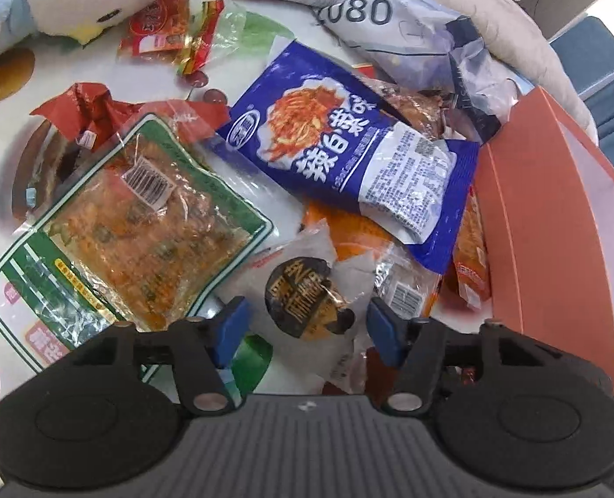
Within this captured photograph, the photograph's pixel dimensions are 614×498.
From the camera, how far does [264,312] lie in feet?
0.509

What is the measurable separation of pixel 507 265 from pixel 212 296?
0.839ft

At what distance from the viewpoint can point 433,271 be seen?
189mm

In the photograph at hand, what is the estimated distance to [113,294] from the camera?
0.452 ft

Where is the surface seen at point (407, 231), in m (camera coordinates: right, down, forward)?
(0.061, -0.010, 0.194)

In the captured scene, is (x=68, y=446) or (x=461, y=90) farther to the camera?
(x=461, y=90)

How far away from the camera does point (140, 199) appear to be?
0.478 ft

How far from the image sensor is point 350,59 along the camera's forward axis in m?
0.291

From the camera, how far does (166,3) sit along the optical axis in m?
0.196

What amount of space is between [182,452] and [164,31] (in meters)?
0.266

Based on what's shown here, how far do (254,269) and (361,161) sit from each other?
97 mm

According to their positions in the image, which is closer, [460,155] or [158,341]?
[158,341]

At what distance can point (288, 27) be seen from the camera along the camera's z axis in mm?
272

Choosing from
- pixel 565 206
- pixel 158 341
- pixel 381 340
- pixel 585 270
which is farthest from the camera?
pixel 565 206

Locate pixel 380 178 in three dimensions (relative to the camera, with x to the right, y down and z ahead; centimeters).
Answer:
(4.6, -4.3, 19.8)

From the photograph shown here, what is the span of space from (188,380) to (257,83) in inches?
8.03

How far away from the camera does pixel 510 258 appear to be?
0.862 feet

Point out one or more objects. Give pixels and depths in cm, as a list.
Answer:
- green-trimmed packet (133, 224): 14.4 cm
- dark round label (304, 298): 14.9 cm
- orange box (551, 197): 22.7 cm
- blue packet (352, 149): 20.3 cm
